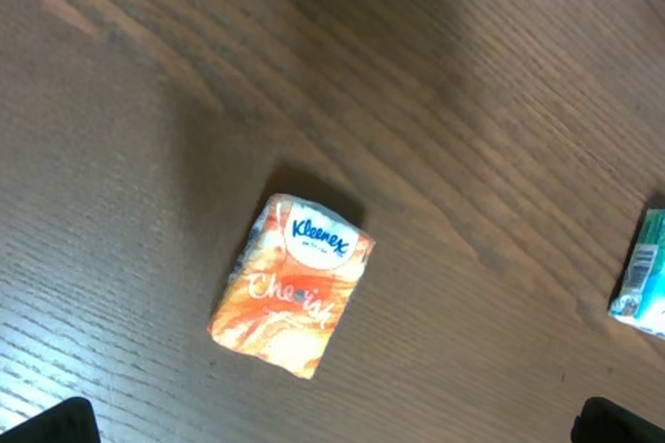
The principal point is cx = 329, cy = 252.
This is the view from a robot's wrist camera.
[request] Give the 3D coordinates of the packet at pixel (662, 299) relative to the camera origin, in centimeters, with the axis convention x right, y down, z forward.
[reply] (20.2, 2.9, 30.1)
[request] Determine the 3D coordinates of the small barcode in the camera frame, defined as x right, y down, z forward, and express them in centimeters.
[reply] (19.9, 0.5, 31.5)
